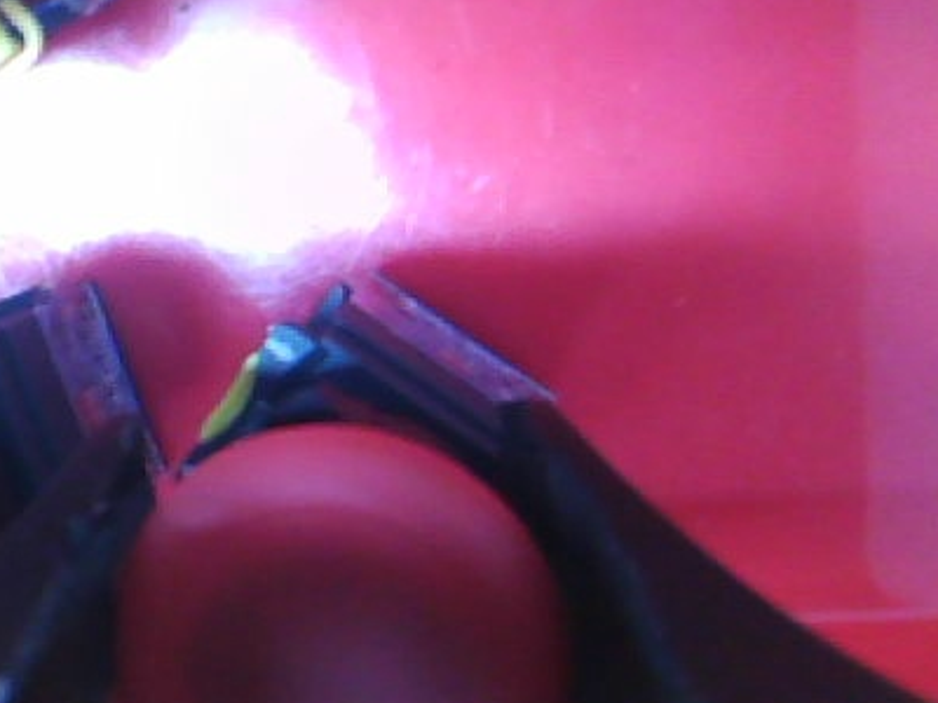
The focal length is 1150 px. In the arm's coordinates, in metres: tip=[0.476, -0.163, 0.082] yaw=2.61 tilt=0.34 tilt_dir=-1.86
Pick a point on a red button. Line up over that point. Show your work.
Red button: at (343, 603)
Spot straight below the gripper: (345, 503)
Offset right in the picture ≈ 0.002 m
Offset up in the picture ≈ 0.001 m
Picture right, in the arm's axes = (cos(yaw), sin(yaw)) = (cos(2.61), sin(2.61)) = (-0.862, 0.507)
Picture up, in the arm's axes = (-sin(yaw), cos(yaw)) = (-0.507, -0.862)
Move = offset right · picture right + offset up · picture up = 0.002 · (-0.862, 0.507) + 0.001 · (-0.507, -0.862) = (-0.002, 0.000) m
Goal = tip + move = (0.476, -0.163) + (-0.002, 0.000) = (0.474, -0.163) m
Length of the move = √((-0.002)² + 0.000²) = 0.002 m
Already lined up (within 0.02 m)? 0.002 < 0.02, so yes
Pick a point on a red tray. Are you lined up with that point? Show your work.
Red tray: at (697, 3)
Spot straight below the gripper: (345, 503)
Offset right in the picture ≈ 0.047 m
Offset up in the picture ≈ 0.054 m
Picture right, in the arm's axes = (cos(yaw), sin(yaw)) = (cos(2.61), sin(2.61)) = (-0.862, 0.507)
Picture up, in the arm's axes = (-sin(yaw), cos(yaw)) = (-0.507, -0.862)
Move = offset right · picture right + offset up · picture up = 0.047 · (-0.862, 0.507) + 0.054 · (-0.507, -0.862) = (-0.068, -0.023) m
Goal = tip + move = (0.476, -0.163) + (-0.068, -0.023) = (0.408, -0.186) m
Length of the move = √((-0.068)² + (-0.023)²) = 0.072 m
Lined up (within 0.02 m)? 0.072 ≥ 0.02, so no
